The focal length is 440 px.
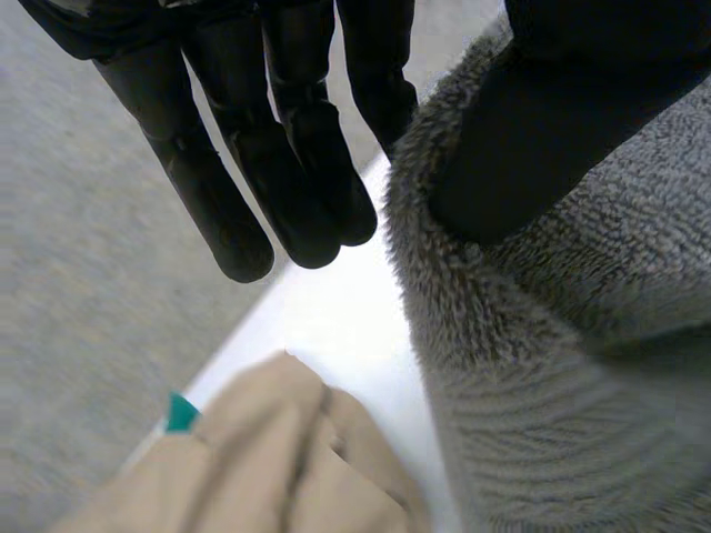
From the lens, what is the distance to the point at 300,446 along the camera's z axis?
30.0 cm

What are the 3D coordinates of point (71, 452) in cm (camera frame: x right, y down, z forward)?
(-36.8, 23.6, 55.8)

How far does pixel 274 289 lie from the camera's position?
64.1 cm

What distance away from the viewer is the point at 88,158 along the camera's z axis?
0.53 metres

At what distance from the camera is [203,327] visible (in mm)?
619

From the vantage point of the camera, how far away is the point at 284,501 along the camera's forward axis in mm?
275

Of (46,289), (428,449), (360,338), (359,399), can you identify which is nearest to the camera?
(428,449)

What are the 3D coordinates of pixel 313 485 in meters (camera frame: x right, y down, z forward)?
(-0.026, 0.133, 0.267)

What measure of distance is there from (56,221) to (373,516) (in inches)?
20.05

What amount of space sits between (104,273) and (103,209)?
8.2 centimetres

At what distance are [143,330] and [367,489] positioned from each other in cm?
45.0

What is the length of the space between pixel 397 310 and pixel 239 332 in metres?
0.33

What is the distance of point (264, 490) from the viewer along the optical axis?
277mm

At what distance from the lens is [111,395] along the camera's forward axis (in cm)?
57.3

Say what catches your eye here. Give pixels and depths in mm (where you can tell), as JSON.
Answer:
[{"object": "grey towel", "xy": [533, 368]}, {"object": "tan garment", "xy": [279, 468], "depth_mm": 286}]

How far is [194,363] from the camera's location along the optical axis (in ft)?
2.03

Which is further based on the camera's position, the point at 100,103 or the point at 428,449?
the point at 100,103

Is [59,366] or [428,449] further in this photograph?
[59,366]
